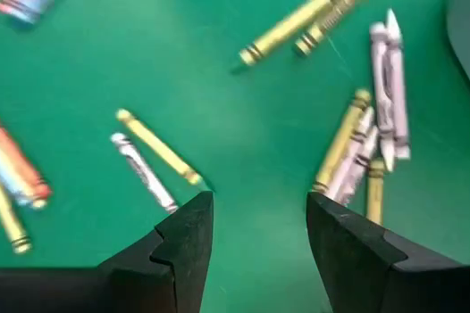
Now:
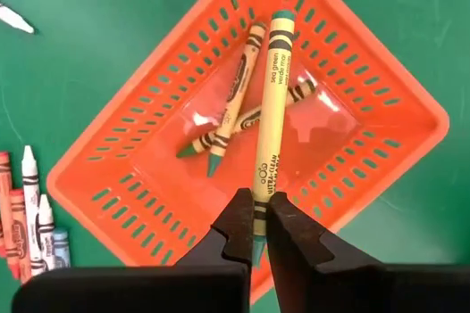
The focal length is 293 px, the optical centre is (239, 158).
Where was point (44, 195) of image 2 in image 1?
out of view
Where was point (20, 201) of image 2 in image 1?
out of view
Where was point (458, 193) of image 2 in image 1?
out of view
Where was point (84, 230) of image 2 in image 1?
out of view
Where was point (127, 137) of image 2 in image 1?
out of view
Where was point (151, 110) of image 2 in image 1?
out of view
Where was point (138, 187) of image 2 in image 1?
out of view
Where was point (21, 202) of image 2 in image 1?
out of view
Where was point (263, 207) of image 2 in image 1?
on the gripper
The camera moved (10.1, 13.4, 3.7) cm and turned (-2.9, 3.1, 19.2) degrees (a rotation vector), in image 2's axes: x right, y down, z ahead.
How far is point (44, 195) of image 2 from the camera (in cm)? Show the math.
In image 1: out of view, so can't triangulate
Estimated depth ≈ 19.6 cm
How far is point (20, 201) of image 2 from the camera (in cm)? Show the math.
In image 1: out of view, so can't triangulate
Estimated depth ≈ 19.6 cm
